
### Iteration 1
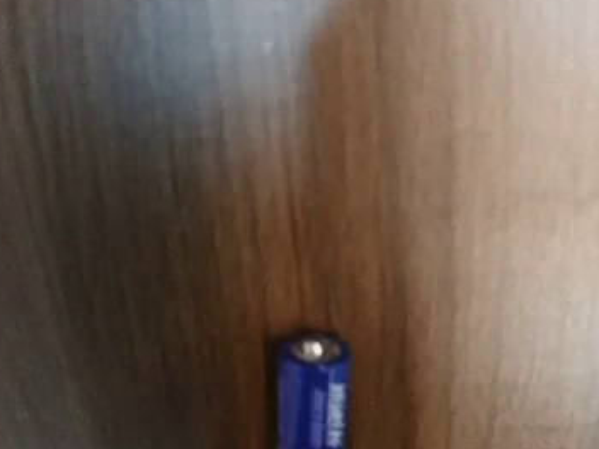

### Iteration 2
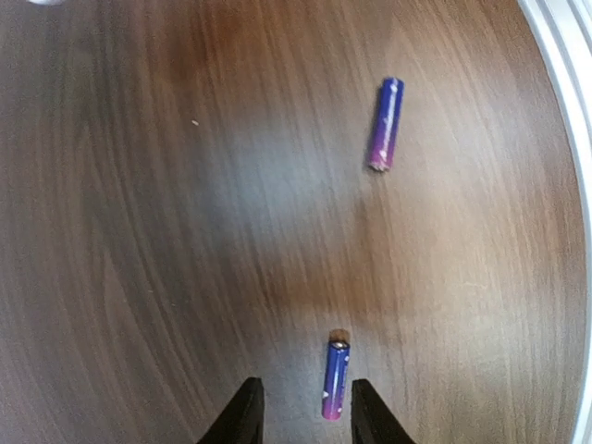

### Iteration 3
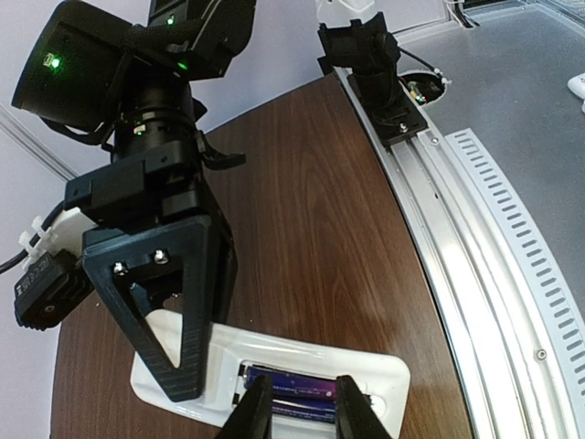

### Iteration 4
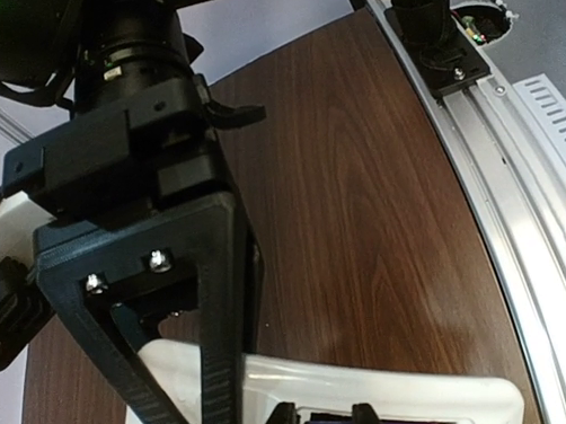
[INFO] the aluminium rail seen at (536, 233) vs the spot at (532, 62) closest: the aluminium rail seen at (536, 233)
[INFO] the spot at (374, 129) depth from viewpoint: 377 mm
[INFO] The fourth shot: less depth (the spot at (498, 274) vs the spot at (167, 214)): the spot at (167, 214)
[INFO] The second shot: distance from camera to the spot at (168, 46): 144 mm
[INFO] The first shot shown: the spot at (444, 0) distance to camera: 69 mm
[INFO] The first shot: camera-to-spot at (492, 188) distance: 75 mm
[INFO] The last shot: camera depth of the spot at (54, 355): 484 mm
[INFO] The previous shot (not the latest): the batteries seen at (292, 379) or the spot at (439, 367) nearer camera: the batteries seen at (292, 379)
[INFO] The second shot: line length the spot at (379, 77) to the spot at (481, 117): 54 mm
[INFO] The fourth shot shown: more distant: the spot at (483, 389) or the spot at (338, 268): the spot at (338, 268)
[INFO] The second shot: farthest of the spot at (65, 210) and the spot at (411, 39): the spot at (65, 210)
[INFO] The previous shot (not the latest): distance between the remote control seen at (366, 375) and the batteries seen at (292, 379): 32 mm
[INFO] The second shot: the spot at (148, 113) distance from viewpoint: 147 mm
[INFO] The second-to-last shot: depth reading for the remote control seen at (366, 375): 121 mm
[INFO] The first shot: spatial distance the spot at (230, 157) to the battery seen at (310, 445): 43 mm
